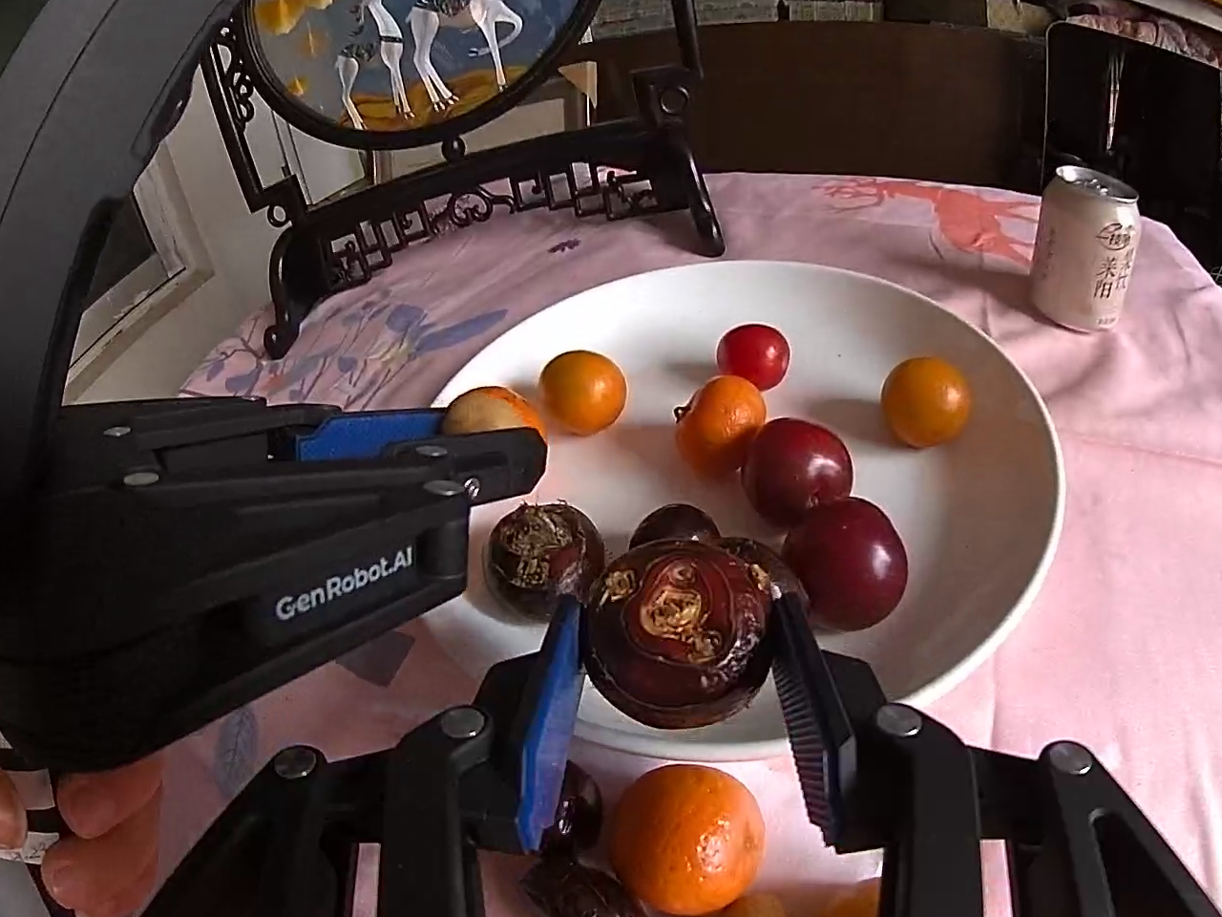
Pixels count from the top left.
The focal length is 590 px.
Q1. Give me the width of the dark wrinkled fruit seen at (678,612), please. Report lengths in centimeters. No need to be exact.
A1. about 3cm

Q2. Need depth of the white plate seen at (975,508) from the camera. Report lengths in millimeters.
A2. about 197mm

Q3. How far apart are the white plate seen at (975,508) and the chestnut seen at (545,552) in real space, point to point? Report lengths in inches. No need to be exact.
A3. about 6in

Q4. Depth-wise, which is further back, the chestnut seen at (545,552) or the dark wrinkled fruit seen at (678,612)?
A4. the chestnut

